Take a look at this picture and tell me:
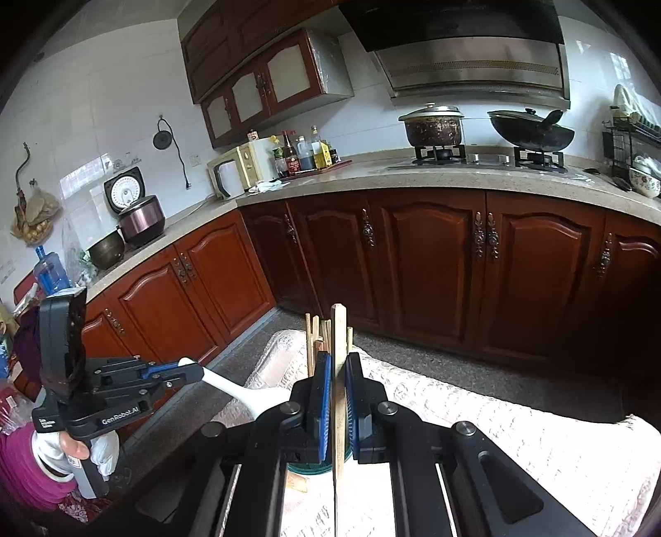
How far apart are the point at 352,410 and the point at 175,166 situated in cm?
187.9

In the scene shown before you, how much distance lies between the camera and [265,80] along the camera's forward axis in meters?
0.980

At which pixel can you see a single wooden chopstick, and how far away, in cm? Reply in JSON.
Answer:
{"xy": [339, 371], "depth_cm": 11.3}

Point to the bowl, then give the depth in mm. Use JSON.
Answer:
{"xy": [314, 469], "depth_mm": 234}

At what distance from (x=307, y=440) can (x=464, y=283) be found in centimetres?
85.5

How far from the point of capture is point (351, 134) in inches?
48.73

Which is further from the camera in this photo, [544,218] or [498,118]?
[498,118]

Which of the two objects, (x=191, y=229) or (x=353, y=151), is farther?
(x=353, y=151)

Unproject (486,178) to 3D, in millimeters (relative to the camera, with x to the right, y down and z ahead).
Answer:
(406, -301, 543)

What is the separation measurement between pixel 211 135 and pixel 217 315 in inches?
51.61

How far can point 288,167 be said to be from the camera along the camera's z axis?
126.2cm

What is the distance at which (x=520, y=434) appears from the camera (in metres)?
0.238

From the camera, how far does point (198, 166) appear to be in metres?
1.469

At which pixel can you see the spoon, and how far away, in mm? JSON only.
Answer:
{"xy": [231, 386], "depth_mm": 217}

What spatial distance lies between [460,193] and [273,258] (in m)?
1.001

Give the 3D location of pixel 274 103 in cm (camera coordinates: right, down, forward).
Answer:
(-31.8, -100.2, 105.7)

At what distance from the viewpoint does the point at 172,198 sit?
1.380 metres

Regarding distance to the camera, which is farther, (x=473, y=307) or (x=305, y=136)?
(x=305, y=136)

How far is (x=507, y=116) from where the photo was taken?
1.677 feet

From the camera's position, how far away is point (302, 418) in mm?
76
